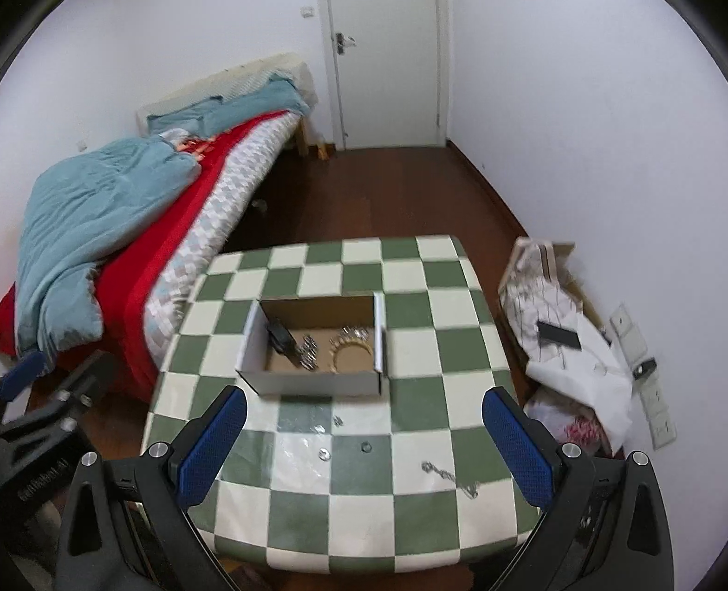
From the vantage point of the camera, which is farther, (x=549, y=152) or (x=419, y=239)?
(x=549, y=152)

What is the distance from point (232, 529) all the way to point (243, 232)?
1478 millimetres

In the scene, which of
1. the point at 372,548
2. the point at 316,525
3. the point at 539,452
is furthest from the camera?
the point at 316,525

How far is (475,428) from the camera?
1.069 feet

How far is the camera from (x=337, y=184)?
1.760 m

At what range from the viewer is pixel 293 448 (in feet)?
1.061

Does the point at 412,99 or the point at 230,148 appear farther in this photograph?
the point at 412,99

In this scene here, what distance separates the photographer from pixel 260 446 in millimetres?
325

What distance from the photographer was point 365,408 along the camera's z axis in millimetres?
359

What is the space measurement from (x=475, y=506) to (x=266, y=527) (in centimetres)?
25.7

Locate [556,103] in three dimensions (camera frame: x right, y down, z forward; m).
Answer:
(0.735, -0.749, 0.724)

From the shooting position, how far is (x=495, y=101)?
3.931 ft

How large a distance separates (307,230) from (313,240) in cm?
10.7

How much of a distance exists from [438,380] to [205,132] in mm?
2066

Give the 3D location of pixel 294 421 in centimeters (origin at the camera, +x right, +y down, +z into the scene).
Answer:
(-9.4, 16.8, 35.0)

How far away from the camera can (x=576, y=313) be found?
72.4 cm

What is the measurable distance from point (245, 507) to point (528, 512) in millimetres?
358

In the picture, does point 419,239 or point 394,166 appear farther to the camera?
point 394,166

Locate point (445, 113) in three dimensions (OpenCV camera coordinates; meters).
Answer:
(0.679, -1.525, 1.975)

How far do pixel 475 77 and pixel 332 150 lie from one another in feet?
4.333

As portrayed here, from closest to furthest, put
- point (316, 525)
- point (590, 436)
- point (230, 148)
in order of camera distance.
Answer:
point (316, 525)
point (590, 436)
point (230, 148)

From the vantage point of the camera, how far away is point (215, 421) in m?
0.080

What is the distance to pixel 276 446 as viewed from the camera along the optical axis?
326mm
